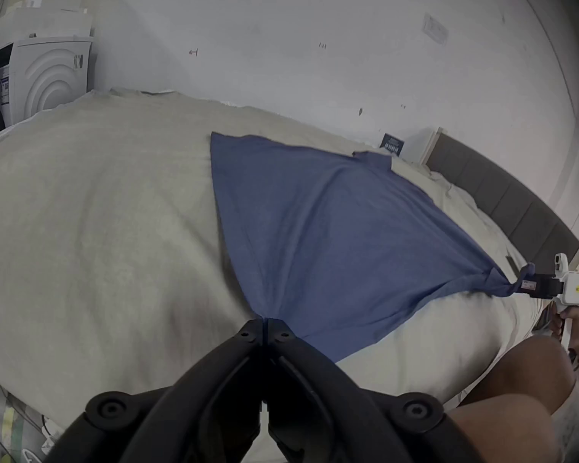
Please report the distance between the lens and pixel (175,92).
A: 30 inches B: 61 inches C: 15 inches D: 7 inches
A
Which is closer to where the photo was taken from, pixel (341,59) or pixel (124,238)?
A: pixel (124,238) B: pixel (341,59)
A
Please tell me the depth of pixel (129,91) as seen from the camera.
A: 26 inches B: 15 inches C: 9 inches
A
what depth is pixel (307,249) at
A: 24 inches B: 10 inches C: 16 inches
B
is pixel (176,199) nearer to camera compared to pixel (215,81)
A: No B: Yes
B
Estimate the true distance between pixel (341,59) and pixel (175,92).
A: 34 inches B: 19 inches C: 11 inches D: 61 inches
A
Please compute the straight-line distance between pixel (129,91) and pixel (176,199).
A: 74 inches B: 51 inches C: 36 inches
C
